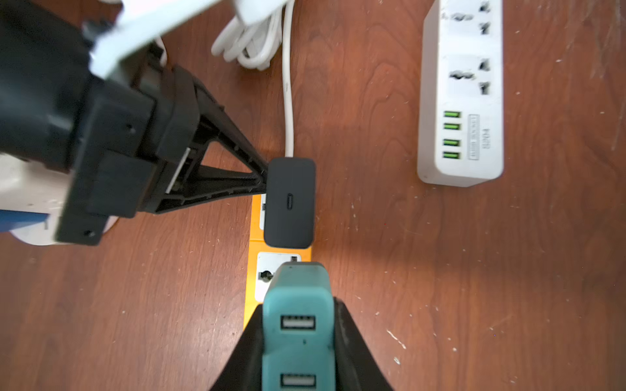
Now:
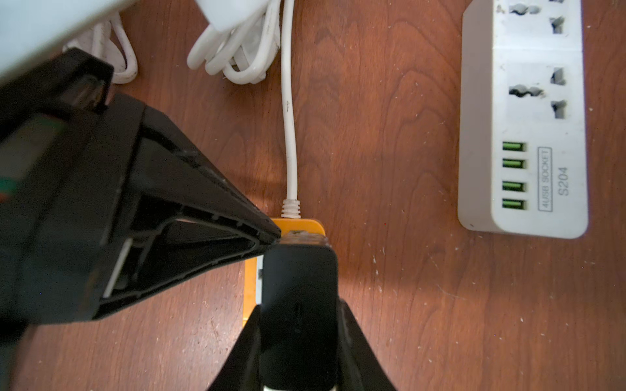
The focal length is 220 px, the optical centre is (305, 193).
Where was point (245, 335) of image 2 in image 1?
on the gripper
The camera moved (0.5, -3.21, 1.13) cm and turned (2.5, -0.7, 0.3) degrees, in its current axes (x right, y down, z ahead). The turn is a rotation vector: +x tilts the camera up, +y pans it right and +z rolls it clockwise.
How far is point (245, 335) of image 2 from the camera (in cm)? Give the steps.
In image 1: it moves with the camera, so can't triangulate
Depth by eye ≈ 7.8 cm
